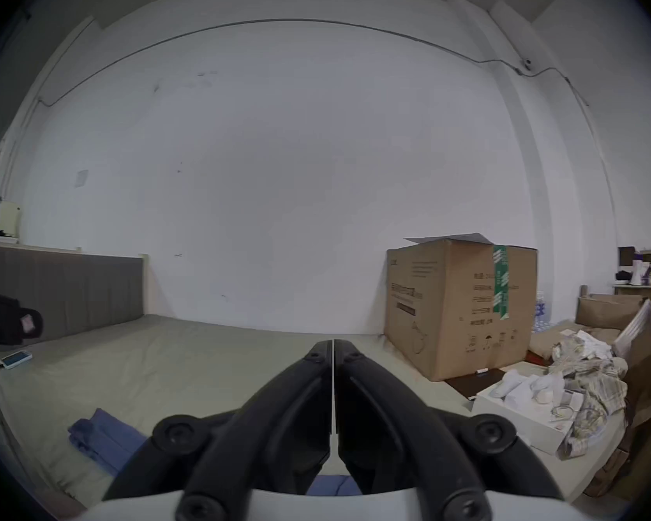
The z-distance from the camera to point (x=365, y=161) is 124.5cm.
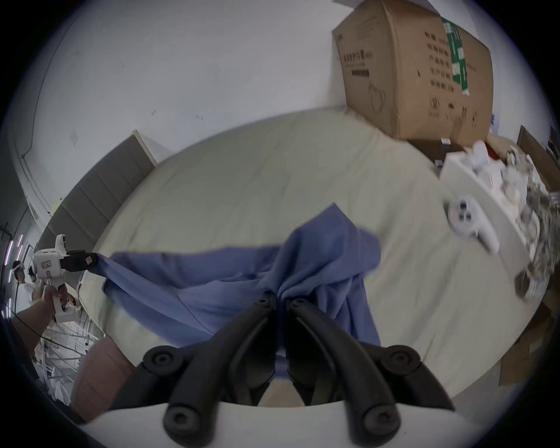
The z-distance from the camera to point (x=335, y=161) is 36.3cm.
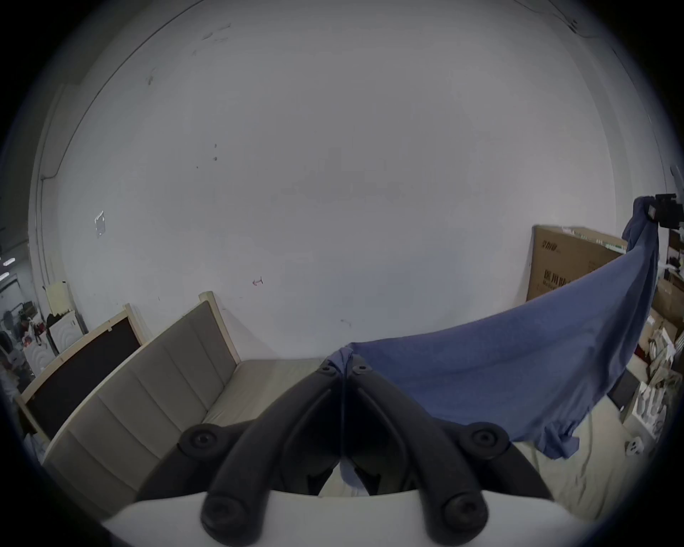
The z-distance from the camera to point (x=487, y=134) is 53.5cm.
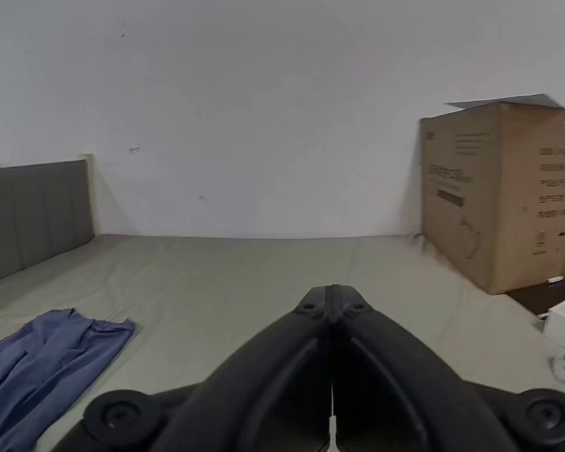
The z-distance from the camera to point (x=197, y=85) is 117.3cm.
